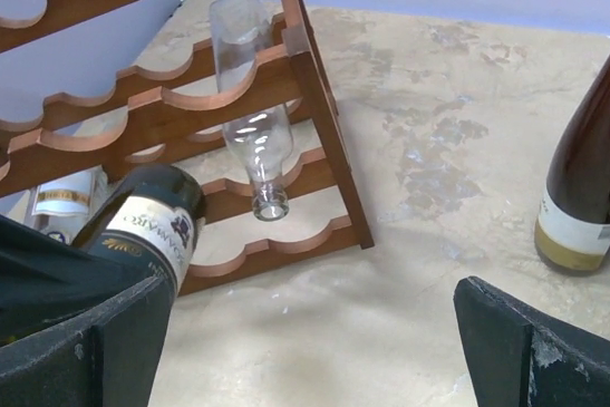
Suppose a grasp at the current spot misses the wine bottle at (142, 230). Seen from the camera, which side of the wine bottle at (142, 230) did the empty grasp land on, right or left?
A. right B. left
A

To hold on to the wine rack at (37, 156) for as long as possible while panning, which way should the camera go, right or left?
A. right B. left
B

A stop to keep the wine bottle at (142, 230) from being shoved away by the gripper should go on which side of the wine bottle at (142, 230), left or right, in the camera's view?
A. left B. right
A

